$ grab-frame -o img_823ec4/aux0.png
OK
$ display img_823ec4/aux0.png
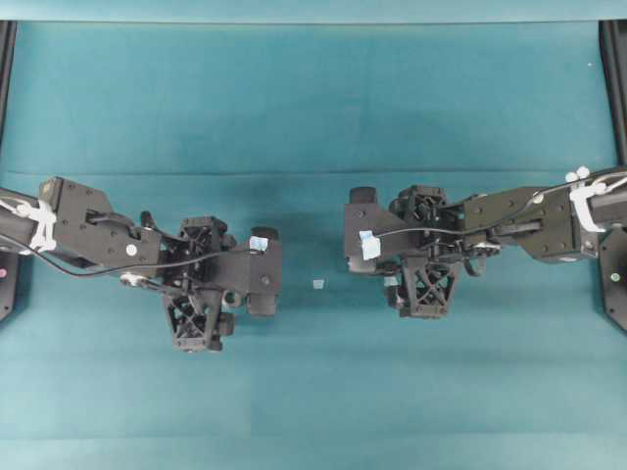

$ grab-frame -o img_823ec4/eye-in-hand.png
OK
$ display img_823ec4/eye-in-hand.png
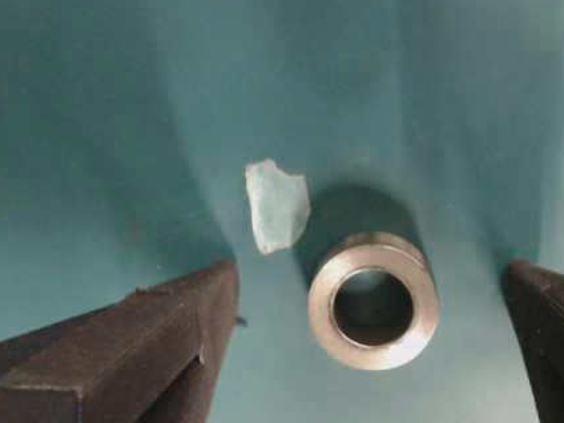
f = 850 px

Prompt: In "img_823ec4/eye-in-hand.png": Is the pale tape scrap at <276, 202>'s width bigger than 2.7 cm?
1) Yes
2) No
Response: 2

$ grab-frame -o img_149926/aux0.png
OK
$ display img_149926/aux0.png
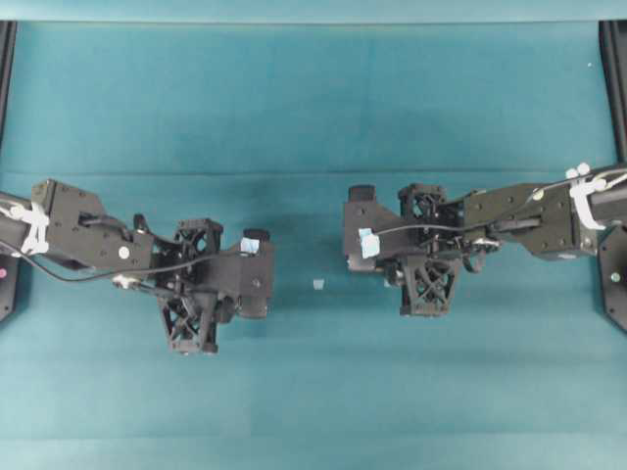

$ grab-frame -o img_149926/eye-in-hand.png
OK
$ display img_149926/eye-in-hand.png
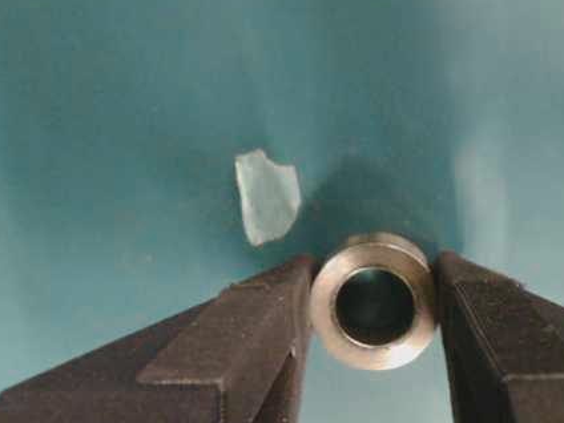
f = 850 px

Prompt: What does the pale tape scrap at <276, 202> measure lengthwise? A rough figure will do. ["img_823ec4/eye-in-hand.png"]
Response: 2 cm.

